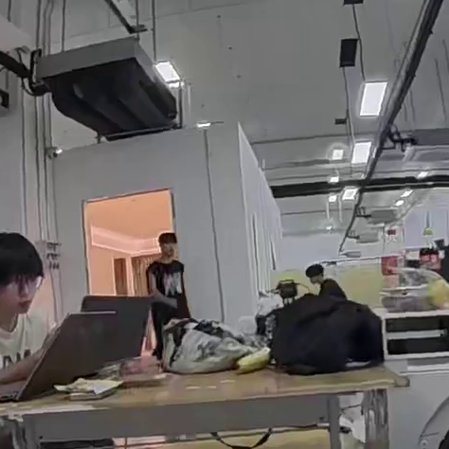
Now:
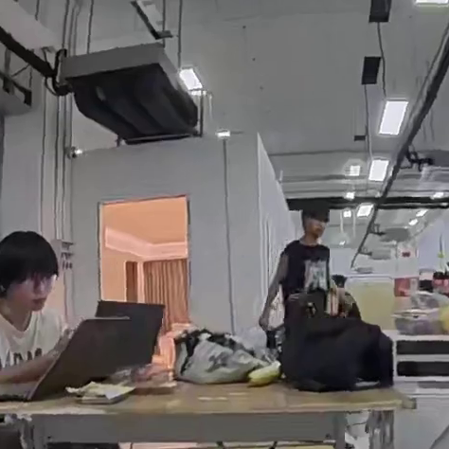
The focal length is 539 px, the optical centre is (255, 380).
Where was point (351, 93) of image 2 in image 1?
[330, 76]
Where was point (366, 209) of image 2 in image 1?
[351, 193]
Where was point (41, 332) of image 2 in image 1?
[29, 333]
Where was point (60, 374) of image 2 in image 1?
[47, 373]
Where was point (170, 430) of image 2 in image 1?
[162, 422]
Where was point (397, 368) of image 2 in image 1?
[387, 347]
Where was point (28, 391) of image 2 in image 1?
[17, 392]
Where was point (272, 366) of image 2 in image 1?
[261, 351]
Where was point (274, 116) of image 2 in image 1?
[253, 104]
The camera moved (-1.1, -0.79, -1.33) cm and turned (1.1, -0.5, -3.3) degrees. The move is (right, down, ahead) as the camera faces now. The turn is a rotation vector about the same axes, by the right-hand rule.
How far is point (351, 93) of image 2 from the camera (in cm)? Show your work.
Match in image 1: (330, 76)
Lens distortion: too large to triangulate
Depth: about 751.1 cm
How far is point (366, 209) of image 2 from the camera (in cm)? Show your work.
Match in image 1: (351, 193)
Lens distortion: too large to triangulate
Depth: about 783.6 cm
